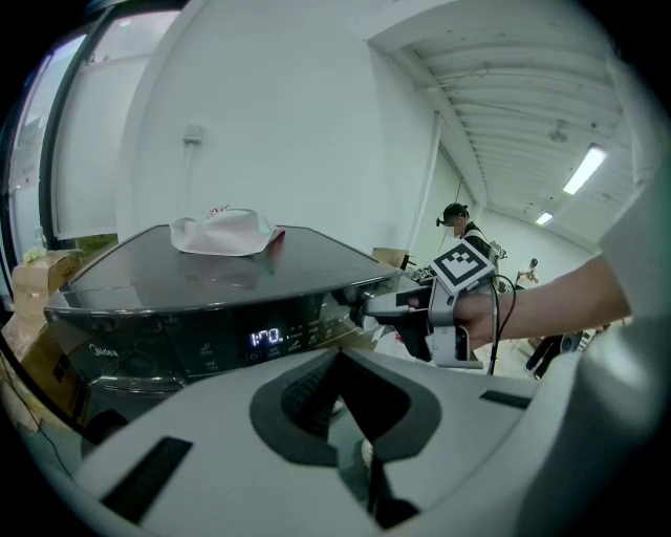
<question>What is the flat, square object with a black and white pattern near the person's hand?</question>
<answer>A printed square marker</answer>
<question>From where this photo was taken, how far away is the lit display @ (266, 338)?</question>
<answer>Somewhere near 16.8 centimeters.</answer>
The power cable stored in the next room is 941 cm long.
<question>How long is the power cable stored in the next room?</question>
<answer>The power cable stored in the next room is 941 cm long.</answer>
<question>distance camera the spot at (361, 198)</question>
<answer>Roughly 109.7 centimeters.</answer>
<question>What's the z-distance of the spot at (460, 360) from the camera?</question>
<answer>13.6 centimeters or so.</answer>
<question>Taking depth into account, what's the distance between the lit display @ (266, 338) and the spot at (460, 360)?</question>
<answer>My estimate is 22.7 centimeters.</answer>
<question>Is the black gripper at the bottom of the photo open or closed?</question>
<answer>Open</answer>
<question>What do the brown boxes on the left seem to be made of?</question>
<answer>They seem to be made of cardboard.</answer>
